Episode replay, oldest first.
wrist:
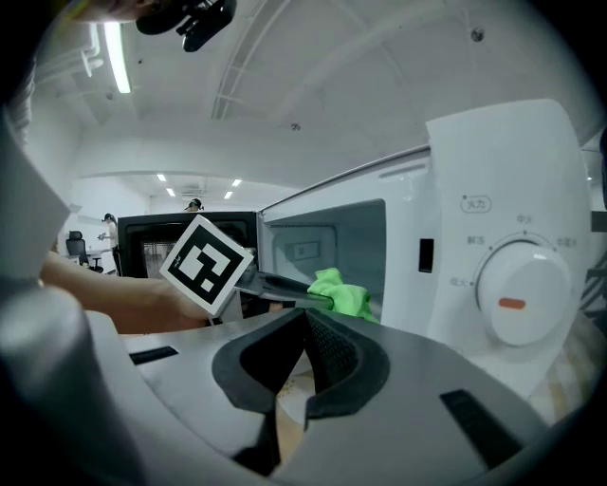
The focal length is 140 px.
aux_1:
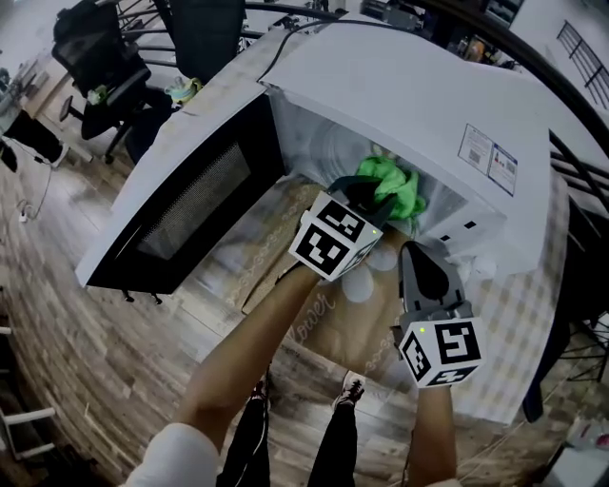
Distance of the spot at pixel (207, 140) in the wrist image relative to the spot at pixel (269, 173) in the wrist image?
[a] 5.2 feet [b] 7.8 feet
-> [a] 5.2 feet
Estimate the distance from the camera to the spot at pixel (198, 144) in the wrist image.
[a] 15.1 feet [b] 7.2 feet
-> [b] 7.2 feet
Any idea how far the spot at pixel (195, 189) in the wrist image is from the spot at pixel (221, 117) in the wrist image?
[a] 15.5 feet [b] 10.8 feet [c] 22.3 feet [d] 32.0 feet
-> [a] 15.5 feet
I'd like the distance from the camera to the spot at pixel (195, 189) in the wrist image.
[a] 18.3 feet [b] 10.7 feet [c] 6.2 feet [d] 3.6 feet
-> [a] 18.3 feet
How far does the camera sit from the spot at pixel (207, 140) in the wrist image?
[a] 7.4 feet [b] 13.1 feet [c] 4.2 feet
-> [a] 7.4 feet
